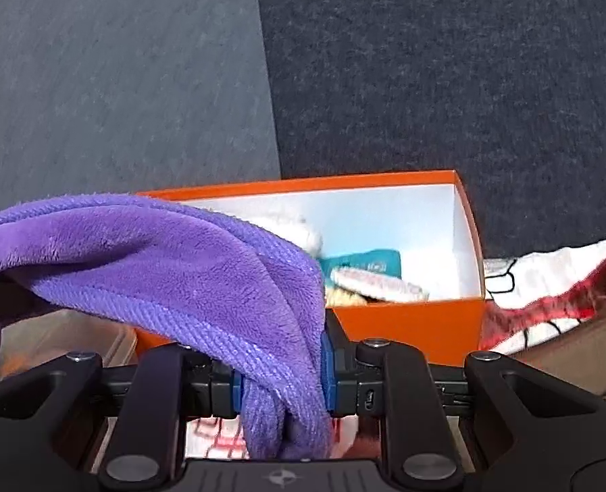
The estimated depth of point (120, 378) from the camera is 8.9 centimetres.
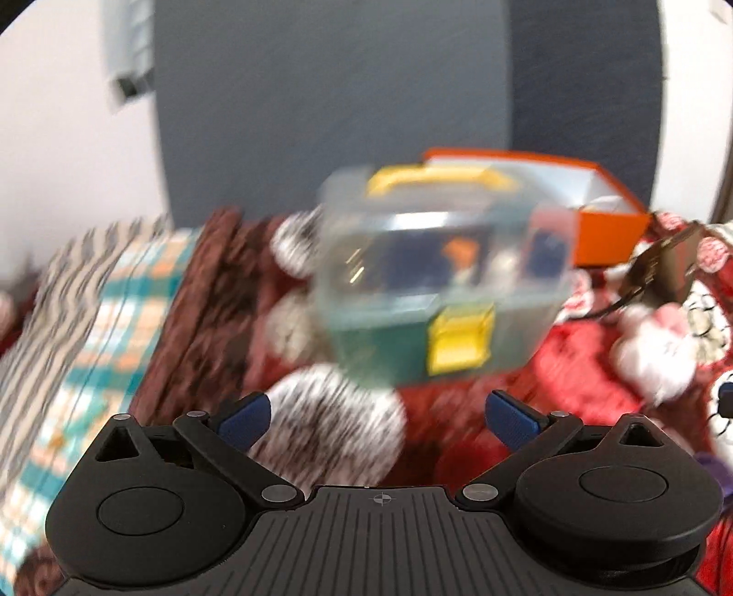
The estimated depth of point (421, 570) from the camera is 4.2 centimetres.
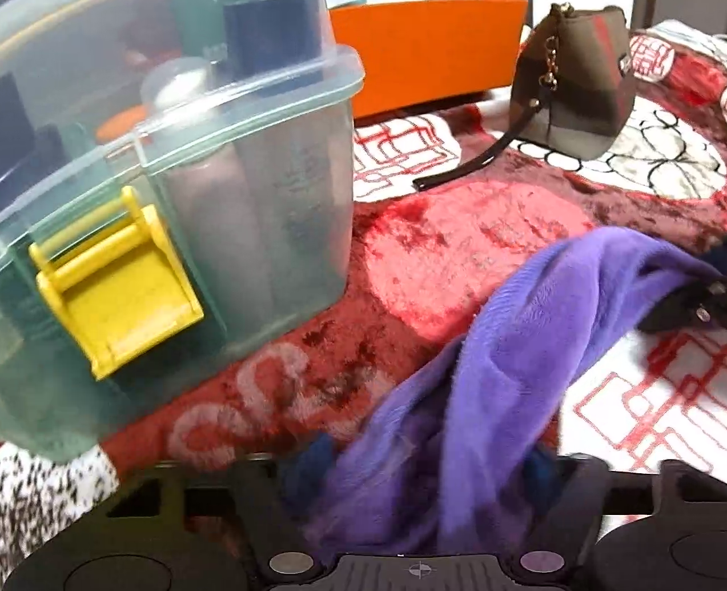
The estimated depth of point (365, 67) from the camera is 28.4 centimetres.
